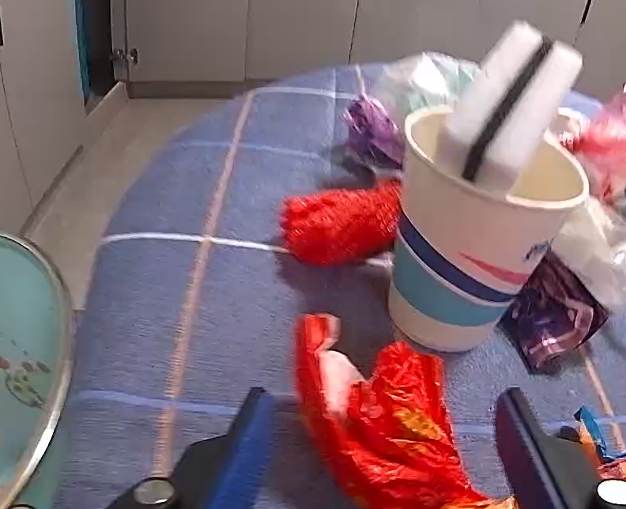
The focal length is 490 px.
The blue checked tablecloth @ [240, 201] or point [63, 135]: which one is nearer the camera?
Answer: the blue checked tablecloth @ [240, 201]
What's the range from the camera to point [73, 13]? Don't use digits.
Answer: one hundred eleven centimetres
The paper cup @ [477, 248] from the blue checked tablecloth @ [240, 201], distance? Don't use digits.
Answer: fourteen centimetres
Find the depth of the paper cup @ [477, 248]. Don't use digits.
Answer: sixteen centimetres
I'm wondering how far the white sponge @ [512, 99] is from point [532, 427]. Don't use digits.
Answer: nine centimetres
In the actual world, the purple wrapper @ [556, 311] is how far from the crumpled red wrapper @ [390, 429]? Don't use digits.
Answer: eleven centimetres
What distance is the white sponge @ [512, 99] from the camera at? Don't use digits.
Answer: thirteen centimetres
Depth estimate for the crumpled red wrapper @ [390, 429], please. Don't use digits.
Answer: thirteen centimetres
